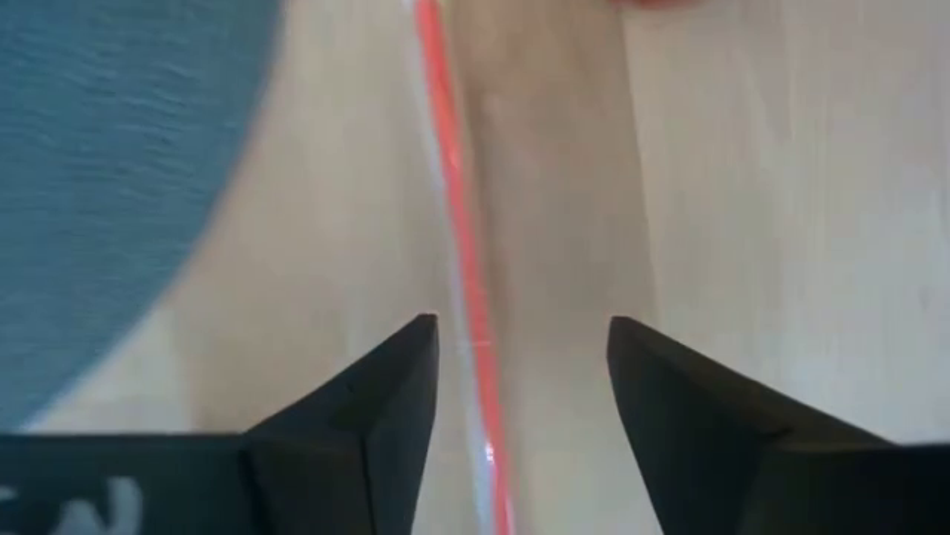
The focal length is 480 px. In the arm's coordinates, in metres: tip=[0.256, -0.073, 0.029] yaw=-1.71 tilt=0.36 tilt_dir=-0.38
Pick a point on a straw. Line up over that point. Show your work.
Straw: pixel (457, 253)
Going straight down, the gripper lands at: (485, 314)
Gap right in the picture ~ -0.010 m
Gap up in the picture ~ 0.022 m
Picture right, in the arm's axes = (cos(yaw), sin(yaw)) = (cos(-1.71), sin(-1.71)) = (-0.139, -0.990)
Picture up, in the arm's axes = (-sin(yaw), cos(yaw)) = (0.990, -0.139)
Move = gap right * picture right + gap up * picture up = -0.010 * (-0.139, -0.990) + 0.022 * (0.990, -0.139) = (0.023, 0.007) m
New position = tip + move = (0.256, -0.073) + (0.023, 0.007) = (0.279, -0.066) m
Distance to move = sqrt(0.023**2 + 0.007**2) = 0.024 m
Lined up before the move (within 0.02 m)? 0.024 >= 0.02, so no
